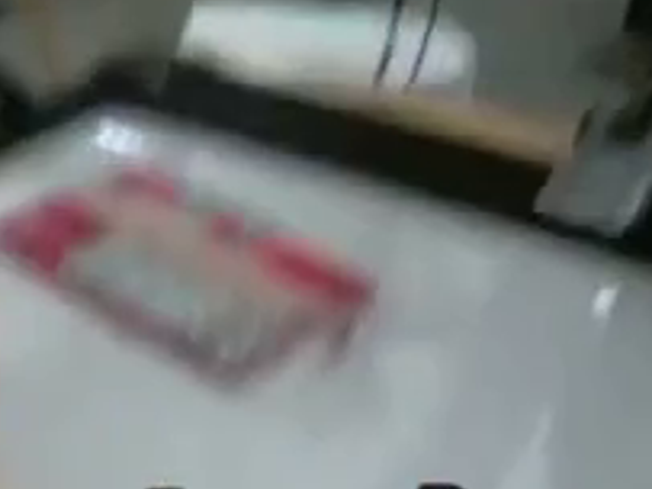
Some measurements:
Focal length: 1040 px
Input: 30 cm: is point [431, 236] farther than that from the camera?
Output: yes
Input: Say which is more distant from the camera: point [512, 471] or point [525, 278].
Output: point [525, 278]
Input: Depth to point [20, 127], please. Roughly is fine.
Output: 61 cm
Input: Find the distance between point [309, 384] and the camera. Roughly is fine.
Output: 44 cm
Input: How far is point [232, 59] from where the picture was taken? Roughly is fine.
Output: 75 cm
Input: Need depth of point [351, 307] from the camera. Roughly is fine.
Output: 48 cm
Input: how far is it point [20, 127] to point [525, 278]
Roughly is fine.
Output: 30 cm
